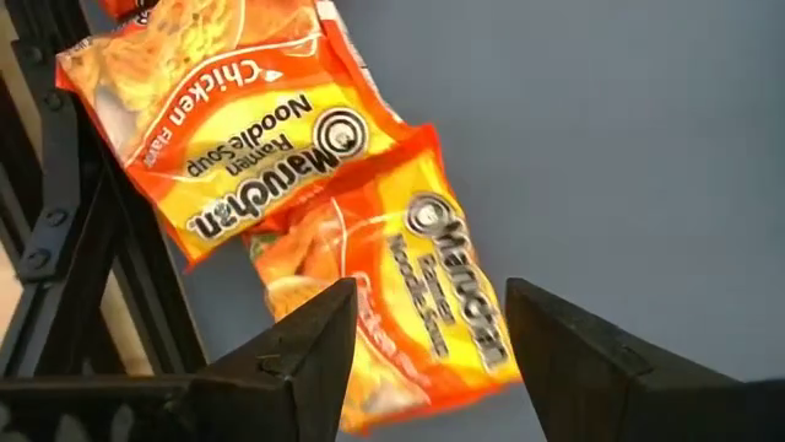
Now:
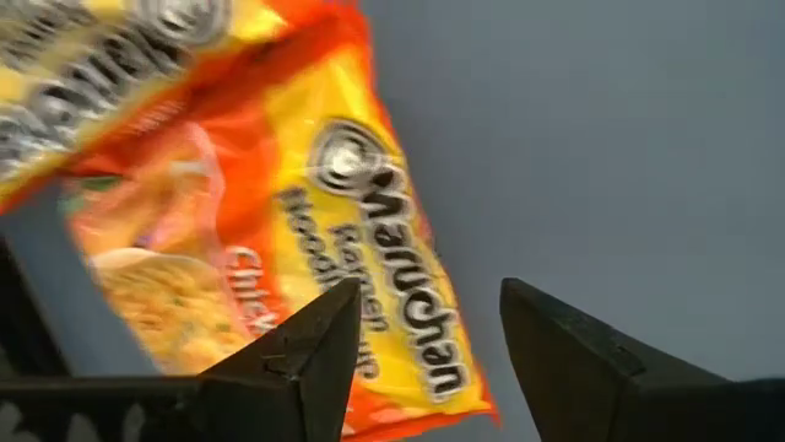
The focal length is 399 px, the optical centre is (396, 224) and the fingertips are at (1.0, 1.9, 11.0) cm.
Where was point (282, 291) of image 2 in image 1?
[386, 301]
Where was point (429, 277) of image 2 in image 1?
[480, 287]
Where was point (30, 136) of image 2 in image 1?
[234, 211]
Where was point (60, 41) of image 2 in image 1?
[266, 158]
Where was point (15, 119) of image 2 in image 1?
[227, 201]
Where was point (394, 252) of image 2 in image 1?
[457, 271]
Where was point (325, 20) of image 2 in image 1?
[413, 137]
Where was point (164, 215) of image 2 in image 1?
[313, 255]
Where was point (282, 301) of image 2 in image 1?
[385, 307]
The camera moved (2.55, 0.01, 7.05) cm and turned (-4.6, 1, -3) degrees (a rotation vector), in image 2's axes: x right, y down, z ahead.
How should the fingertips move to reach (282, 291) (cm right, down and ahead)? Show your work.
Match in image 1: (386, 301)
Lens distortion: small
Corrected for the turn = (386, 301) rotated by (4.6, -1, 3) degrees = (376, 267)
Shift in x = 376 - 282 = 94 px
Pixels from centre = 376 - 396 = -20 px
Depth = (focal length * move right - pixels from centre * move ahead) / shift = (399 * 2.55 - (-20) * 7.05) / 94 = (1017.45 - (-141)) / 94 = 1158.45 / 94 = 12.3 cm
Right of the camera = (x - centre x) * depth / focal length = (282 - 396) * 12.3 / 399 = -3.5 cm
Down from the camera = (y - centre y) * depth / focal length = (291 - 224) * 12.3 / 399 = 2.1 cm
From the fingertips = (right, down, depth) - fingertips = (-3.5, 2.1, 12.3) - (1.0, 1.9, 11.0) = (-4.5, 0.2, 1.3) cm
Would the fingertips close on that exact spot? maybe
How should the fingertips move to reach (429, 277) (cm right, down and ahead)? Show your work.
Match in image 1: (480, 287)
Lens distortion: small
Corrected for the turn = (480, 287) rotated by (4.6, -1, 3) degrees = (469, 258)
Shift in x = 469 - 429 = 40 px
Pixels from centre = 469 - 396 = 73 px
Depth = (focal length * move right - pixels from centre * move ahead) / shift = (399 * 2.55 - 73 * 7.05) / 40 = (1017.45 - 514.65) / 40 = 502.8 / 40 = 12.6 cm
Right of the camera = (x - centre x) * depth / focal length = (429 - 396) * 12.6 / 399 = 1.0 cm
Down from the camera = (y - centre y) * depth / focal length = (277 - 224) * 12.6 / 399 = 1.7 cm
From the fingertips = (right, down, depth) - fingertips = (1.0, 1.7, 12.6) - (1.0, 1.9, 11.0) = (0.0, -0.2, 1.6) cm
Would the fingertips close on that exact spot? no
